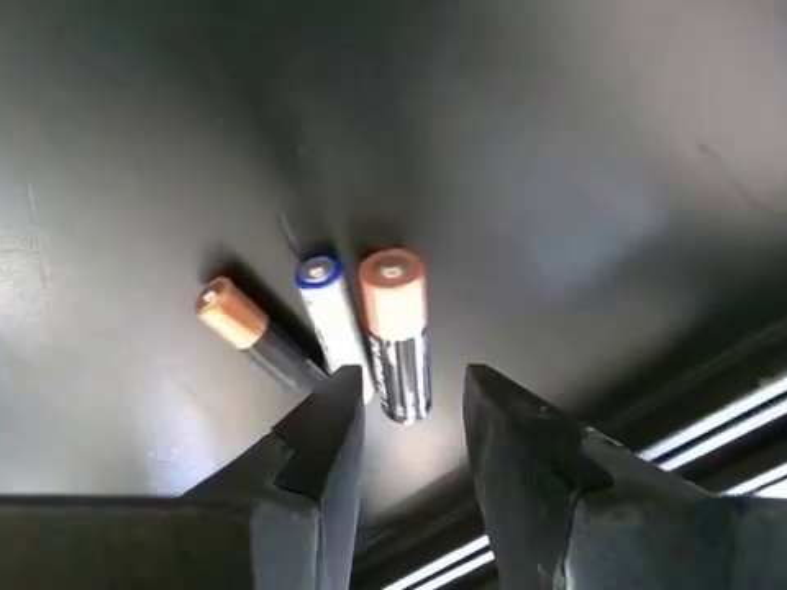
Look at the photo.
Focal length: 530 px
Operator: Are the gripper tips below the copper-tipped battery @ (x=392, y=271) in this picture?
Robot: Yes.
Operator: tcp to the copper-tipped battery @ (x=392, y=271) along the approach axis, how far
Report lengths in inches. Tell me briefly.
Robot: The gripper's remaining advance to be level with the copper-tipped battery @ (x=392, y=271) is 0.4 in.
